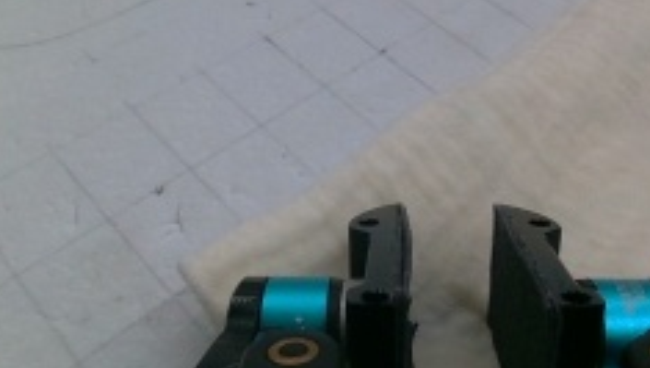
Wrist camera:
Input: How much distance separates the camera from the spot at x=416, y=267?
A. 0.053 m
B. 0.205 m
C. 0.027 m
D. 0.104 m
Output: D
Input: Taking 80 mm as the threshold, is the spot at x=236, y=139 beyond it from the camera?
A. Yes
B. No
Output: A
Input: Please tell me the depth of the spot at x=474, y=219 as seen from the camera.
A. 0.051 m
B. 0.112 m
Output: B
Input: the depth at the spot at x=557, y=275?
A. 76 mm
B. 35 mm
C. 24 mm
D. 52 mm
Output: A
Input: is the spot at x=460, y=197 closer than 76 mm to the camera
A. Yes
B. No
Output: B
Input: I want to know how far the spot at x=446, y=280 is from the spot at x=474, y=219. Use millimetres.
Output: 16 mm.
